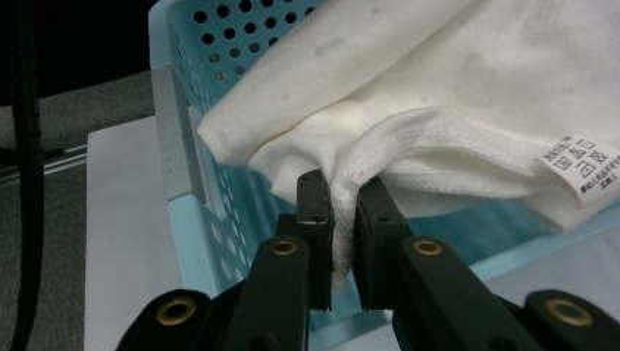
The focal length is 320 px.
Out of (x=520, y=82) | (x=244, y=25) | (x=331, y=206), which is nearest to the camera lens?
(x=331, y=206)

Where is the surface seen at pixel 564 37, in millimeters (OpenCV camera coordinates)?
(85, -46, 106)

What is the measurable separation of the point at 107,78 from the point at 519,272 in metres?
1.246

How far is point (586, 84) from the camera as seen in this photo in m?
0.103

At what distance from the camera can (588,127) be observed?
0.101 metres

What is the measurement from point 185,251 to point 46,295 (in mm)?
994

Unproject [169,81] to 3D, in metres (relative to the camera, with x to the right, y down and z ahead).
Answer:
(-0.068, -0.045, 0.154)

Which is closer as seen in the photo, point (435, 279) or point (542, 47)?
point (435, 279)

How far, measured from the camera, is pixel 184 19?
201 mm

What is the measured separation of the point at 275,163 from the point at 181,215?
3.9cm

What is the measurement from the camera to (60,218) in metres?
0.939

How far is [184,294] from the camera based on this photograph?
0.060 meters

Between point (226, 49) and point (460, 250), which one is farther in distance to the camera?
point (226, 49)

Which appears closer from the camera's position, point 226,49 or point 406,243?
point 406,243

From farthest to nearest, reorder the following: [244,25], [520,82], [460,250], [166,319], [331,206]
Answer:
1. [244,25]
2. [460,250]
3. [520,82]
4. [331,206]
5. [166,319]

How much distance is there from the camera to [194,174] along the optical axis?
0.129m

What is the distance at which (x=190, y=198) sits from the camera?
119mm

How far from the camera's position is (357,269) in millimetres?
86

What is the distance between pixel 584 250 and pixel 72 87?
1345 mm

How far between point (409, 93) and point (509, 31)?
0.038 meters

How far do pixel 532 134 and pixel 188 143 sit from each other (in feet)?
0.421

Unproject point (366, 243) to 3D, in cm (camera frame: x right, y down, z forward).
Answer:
(1.4, 1.6, 7.8)

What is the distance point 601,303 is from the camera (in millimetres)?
167
